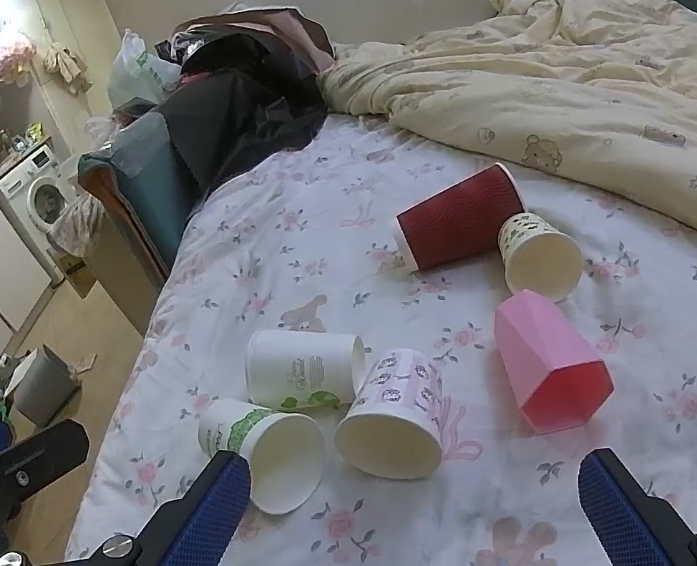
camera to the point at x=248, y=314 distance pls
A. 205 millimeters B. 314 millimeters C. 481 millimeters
C. 481 millimeters
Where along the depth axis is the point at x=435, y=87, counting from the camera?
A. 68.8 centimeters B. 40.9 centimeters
A. 68.8 centimeters
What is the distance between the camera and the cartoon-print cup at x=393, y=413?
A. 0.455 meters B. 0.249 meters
B. 0.249 meters
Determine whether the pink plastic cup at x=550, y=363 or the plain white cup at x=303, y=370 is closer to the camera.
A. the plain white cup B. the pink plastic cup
B. the pink plastic cup
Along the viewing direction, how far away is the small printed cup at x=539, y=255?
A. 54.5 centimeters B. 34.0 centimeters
B. 34.0 centimeters
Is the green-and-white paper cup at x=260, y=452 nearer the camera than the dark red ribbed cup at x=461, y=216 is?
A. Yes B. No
A. Yes
